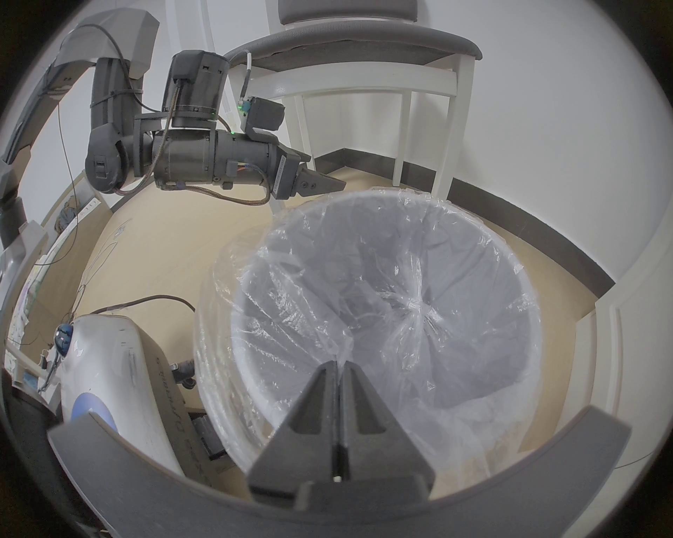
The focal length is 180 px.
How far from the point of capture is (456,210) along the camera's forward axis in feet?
0.490

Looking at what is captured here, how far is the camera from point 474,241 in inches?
5.68

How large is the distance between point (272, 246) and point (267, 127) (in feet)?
0.415

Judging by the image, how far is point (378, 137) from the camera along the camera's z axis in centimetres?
61.6

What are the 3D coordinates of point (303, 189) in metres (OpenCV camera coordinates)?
(-0.037, -0.086, 0.187)

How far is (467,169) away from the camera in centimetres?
46.6

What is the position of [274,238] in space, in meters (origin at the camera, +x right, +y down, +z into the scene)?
(-0.052, -0.025, 0.144)

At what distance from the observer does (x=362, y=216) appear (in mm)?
183

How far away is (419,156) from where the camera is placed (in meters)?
0.560

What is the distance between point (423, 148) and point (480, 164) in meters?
0.205

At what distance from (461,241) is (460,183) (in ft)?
1.744

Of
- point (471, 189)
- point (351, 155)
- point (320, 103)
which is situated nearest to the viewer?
point (471, 189)

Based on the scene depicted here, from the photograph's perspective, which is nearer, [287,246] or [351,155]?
[287,246]

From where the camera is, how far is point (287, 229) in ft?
0.501

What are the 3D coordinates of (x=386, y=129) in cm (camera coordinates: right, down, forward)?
(18.6, -53.0, 57.1)

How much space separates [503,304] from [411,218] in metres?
0.122

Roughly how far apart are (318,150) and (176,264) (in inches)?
28.21

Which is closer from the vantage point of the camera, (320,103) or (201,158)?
(201,158)

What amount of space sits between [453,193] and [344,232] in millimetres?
591

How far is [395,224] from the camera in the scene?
18.6cm

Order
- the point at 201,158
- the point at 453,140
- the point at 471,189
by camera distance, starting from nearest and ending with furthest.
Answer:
the point at 201,158
the point at 453,140
the point at 471,189

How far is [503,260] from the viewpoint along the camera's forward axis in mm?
121

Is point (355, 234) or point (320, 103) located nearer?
point (355, 234)
